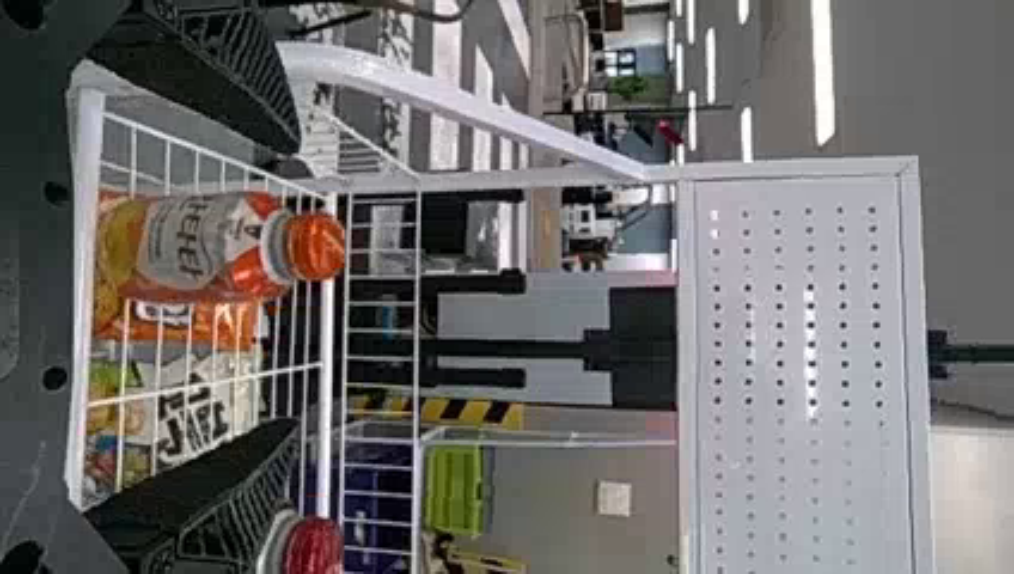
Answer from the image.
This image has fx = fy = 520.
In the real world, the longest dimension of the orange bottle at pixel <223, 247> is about five inches.
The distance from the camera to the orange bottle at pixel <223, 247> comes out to eleven inches.
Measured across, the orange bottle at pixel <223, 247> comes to two inches.
